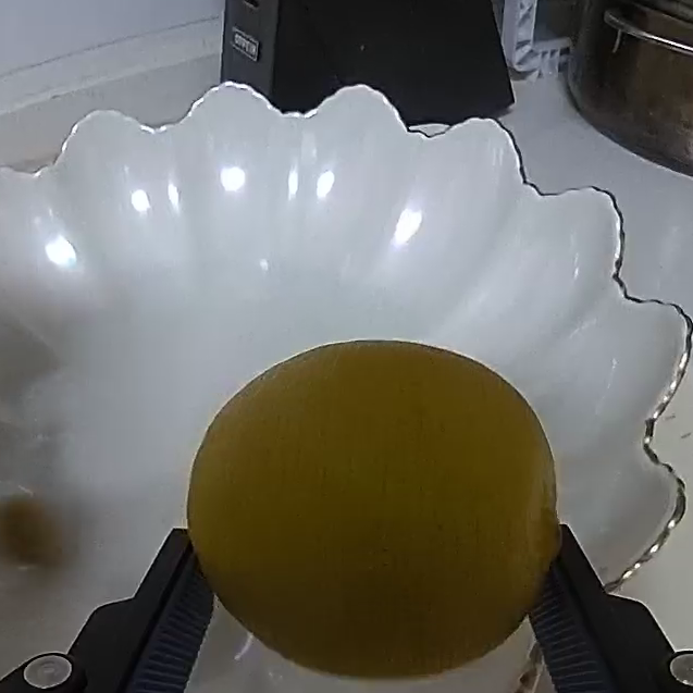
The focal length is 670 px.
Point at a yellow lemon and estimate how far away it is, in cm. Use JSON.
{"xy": [372, 507], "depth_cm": 8.5}
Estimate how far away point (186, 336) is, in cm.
27.0
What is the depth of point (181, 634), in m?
0.088
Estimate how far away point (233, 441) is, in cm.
9.5
